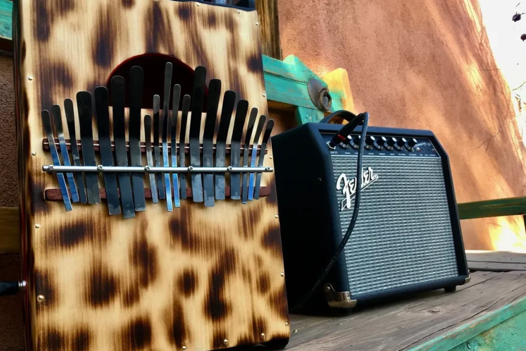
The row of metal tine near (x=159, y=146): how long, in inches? 10.6
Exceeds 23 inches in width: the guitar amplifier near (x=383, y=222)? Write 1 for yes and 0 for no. 0
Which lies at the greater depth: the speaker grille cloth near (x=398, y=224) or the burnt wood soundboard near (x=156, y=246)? speaker grille cloth
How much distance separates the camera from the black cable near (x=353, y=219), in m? 1.042
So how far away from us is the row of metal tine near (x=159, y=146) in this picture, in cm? 85.4
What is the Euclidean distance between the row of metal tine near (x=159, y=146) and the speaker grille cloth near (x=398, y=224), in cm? 50.9
